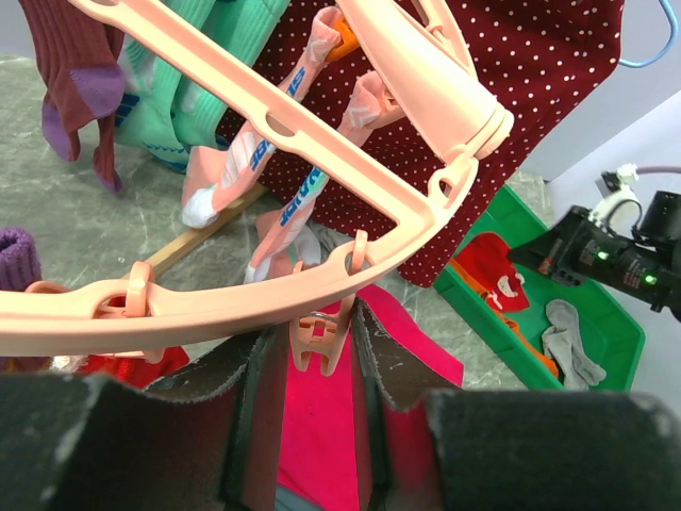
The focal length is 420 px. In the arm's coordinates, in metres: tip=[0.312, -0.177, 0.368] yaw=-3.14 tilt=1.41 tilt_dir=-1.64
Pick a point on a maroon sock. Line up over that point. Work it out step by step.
Maroon sock: pixel (75, 75)
Going straight down, the gripper lands at: (322, 307)
Offset right in the picture ≈ -0.162 m
Offset up in the picture ≈ 0.240 m
Picture right, in the arm's axes = (cos(yaw), sin(yaw)) = (cos(-3.14), sin(-3.14)) = (-1.000, -0.002)
Picture up, in the arm's axes = (-sin(yaw), cos(yaw)) = (0.002, -1.000)
Move = offset right × picture right + offset up × picture up = -0.162 × (-1.000, -0.002) + 0.240 × (0.002, -1.000) = (0.162, -0.240) m
Target = tip + move = (0.312, -0.177) + (0.162, -0.240) = (0.474, -0.417) m
Distance to move = √(0.162² + (-0.240)²) = 0.290 m
Lined up before the move (within 0.02 m)? 0.290 ≥ 0.02, so no
